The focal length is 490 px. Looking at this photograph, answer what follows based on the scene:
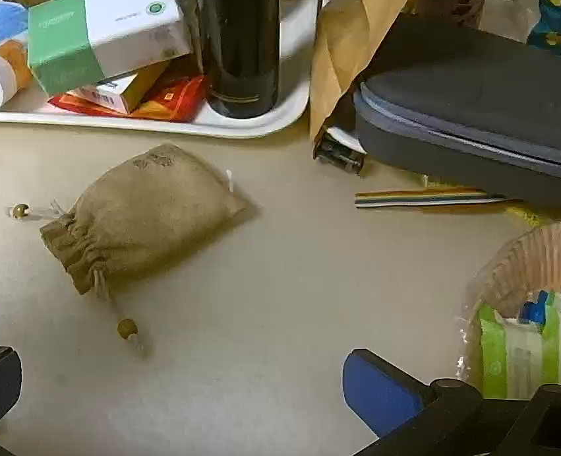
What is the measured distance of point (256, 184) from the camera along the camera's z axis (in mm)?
382

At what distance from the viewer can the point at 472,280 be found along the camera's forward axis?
342 mm

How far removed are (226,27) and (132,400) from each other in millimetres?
270

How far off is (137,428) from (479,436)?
0.245 m

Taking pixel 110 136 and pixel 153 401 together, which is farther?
pixel 110 136

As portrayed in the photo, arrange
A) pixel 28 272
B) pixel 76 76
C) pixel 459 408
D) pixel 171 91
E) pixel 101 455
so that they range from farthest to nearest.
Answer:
1. pixel 171 91
2. pixel 76 76
3. pixel 28 272
4. pixel 101 455
5. pixel 459 408

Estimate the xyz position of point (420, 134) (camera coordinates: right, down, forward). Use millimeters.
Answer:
(96, -62, 322)

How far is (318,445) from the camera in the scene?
0.275 m

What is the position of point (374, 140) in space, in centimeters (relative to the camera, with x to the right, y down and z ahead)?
(6.9, -6.1, 34.7)

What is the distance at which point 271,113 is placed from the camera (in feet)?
1.367

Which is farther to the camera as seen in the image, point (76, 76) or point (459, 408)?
point (76, 76)

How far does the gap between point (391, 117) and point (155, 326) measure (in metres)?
0.210

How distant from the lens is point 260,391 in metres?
0.293

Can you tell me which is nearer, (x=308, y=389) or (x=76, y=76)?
(x=308, y=389)

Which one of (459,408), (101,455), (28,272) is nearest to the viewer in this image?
(459,408)

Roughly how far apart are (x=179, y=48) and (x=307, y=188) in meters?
0.155

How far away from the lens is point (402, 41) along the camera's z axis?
359mm

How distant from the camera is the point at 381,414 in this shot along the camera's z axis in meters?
0.110

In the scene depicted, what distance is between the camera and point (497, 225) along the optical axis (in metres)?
0.370

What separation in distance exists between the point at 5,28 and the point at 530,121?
1.621 ft

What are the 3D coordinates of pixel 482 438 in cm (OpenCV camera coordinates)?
(3.8, 3.7, 7.9)

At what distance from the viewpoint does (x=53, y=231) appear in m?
0.323

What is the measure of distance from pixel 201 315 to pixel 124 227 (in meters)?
0.080
